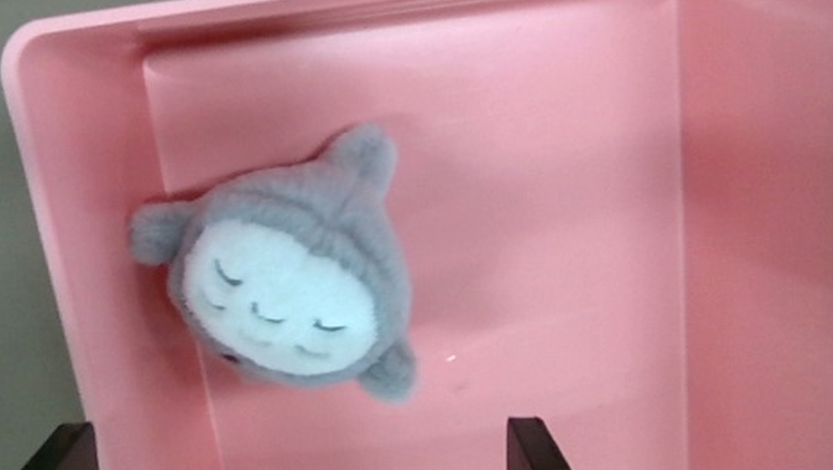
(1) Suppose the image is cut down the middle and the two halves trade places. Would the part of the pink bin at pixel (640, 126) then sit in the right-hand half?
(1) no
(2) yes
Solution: 1
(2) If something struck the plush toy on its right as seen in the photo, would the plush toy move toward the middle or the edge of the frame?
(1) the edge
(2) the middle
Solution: 1
